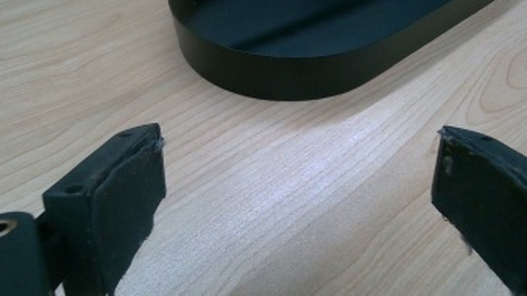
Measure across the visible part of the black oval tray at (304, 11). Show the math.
Physical span ≈ 20.0 cm
Opposite edges: (175, 17), (465, 17)
Apparent span = 465 - 175 = 290 px
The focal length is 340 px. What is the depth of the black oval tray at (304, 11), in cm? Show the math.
Distance from the camera = focal length * physical span / apparent span = 340 * 20.0 / 290 = 23.4 cm
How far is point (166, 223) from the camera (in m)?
0.14
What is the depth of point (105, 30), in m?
0.24
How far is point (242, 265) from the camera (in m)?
0.13
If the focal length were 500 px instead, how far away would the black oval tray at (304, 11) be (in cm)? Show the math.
Distance from the camera = focal length * physical span / apparent span = 500 * 20.0 / 290 = 34.5 cm
